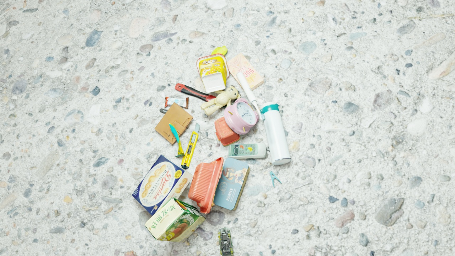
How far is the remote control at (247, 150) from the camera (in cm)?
116.4
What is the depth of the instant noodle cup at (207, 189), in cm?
108.3
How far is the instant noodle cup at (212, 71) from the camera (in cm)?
122.9
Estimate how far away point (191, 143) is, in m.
1.212
